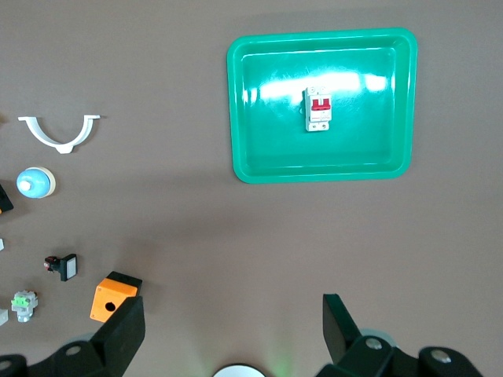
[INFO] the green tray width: 0.333m
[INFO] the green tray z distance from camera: 0.558m
